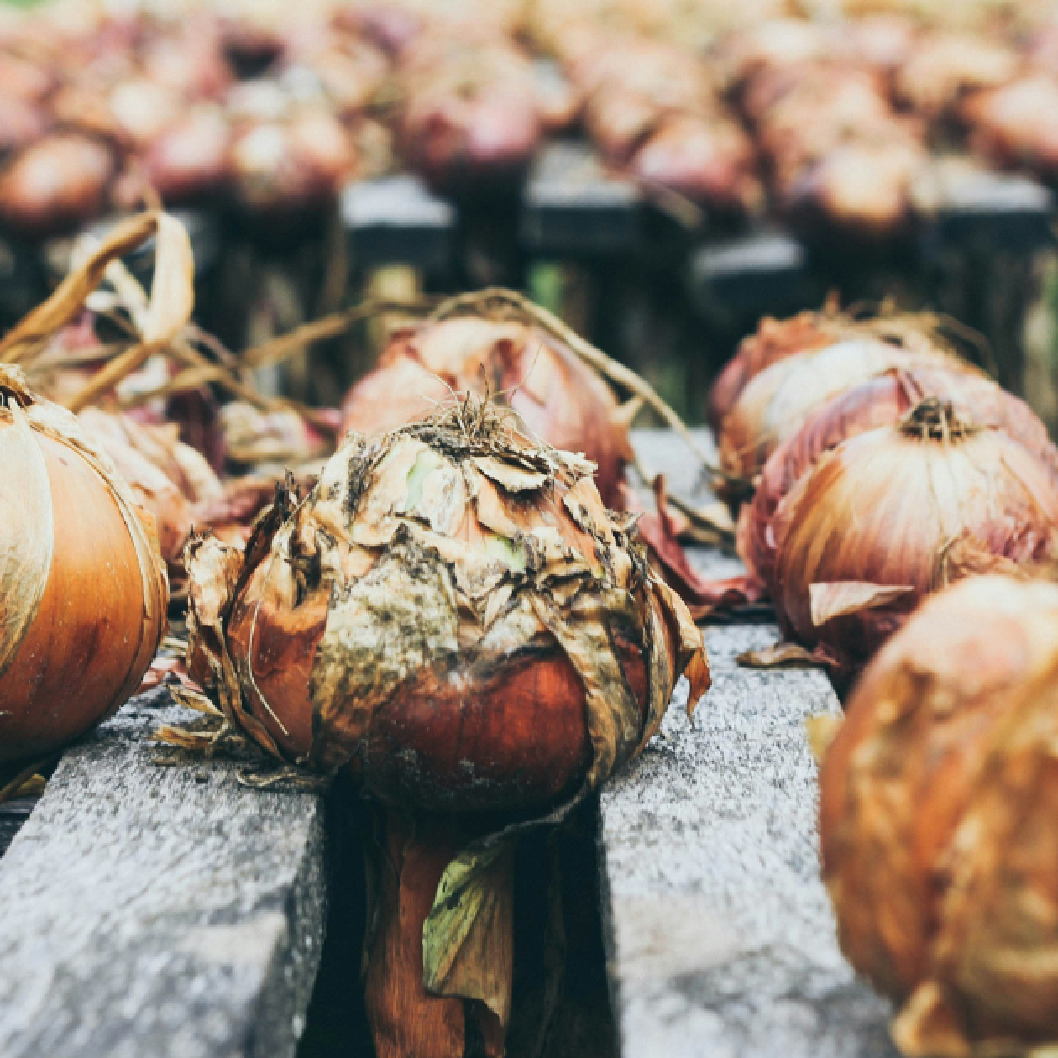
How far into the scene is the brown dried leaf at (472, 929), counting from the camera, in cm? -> 34.3
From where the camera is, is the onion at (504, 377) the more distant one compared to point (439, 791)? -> Yep.
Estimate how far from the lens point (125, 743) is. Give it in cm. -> 37.5
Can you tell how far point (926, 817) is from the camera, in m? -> 0.260
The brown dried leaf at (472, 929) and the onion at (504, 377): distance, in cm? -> 17.7
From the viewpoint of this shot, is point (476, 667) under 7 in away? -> Nope.
